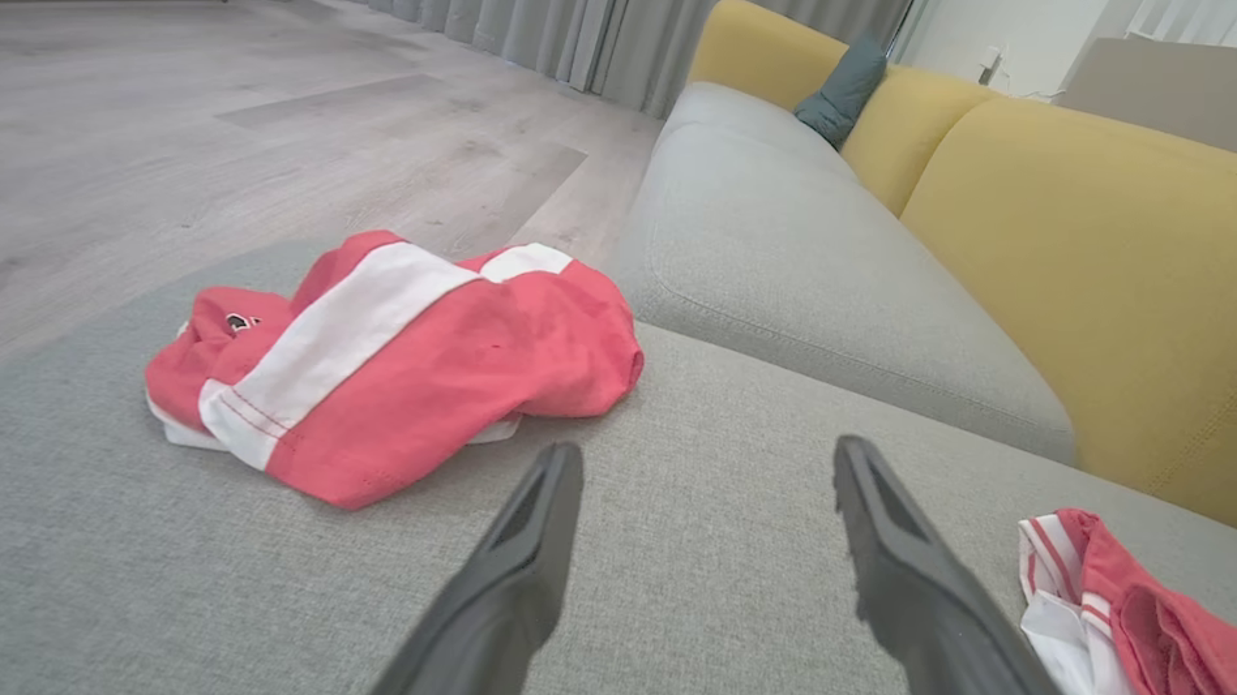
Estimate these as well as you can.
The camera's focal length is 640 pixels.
**How long does the garment at [341, 384] measure from end to end, in centimetres? Tell me briefly.**
Taking its longest dimension, the garment at [341, 384] measures about 25 centimeters.

**Looking at this photo, what's the depth of the garment at [341, 384], in centimetres? Tell me briefly.**
The garment at [341, 384] lies at roughly 25 centimeters from the camera.

